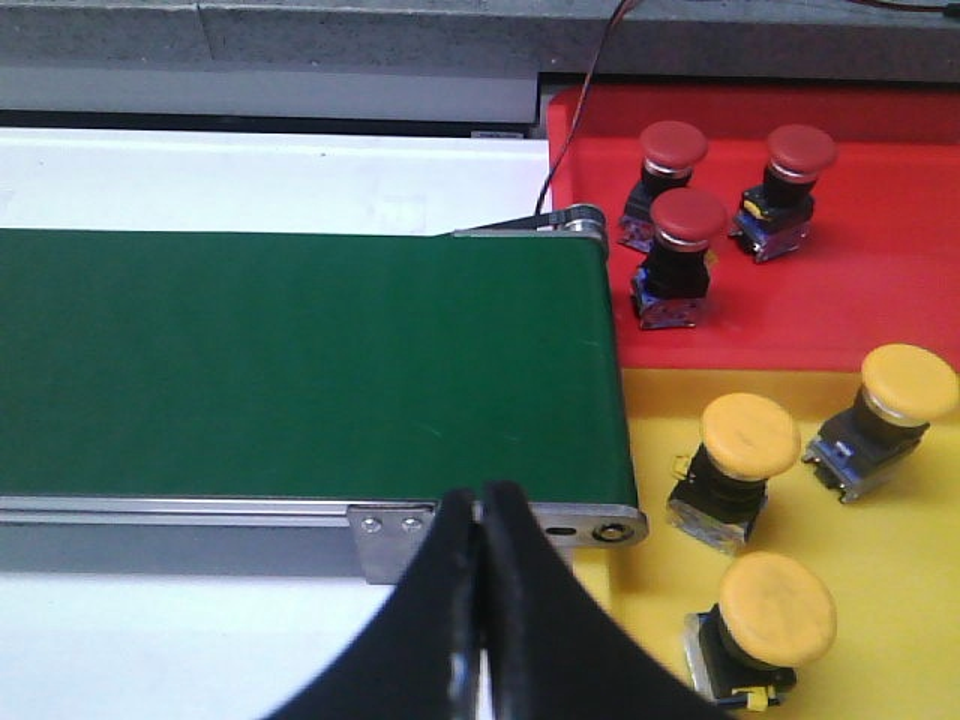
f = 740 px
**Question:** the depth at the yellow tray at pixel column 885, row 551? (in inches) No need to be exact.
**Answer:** Maybe 13 in.

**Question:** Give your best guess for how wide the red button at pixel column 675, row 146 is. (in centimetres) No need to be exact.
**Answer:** Probably around 4 cm.

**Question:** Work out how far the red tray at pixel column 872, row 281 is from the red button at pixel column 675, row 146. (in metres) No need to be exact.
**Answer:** My estimate is 0.15 m.

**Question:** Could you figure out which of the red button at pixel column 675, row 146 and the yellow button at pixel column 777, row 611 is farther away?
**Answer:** I think the red button.

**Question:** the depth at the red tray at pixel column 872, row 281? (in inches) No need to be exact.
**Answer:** 18 in or so.

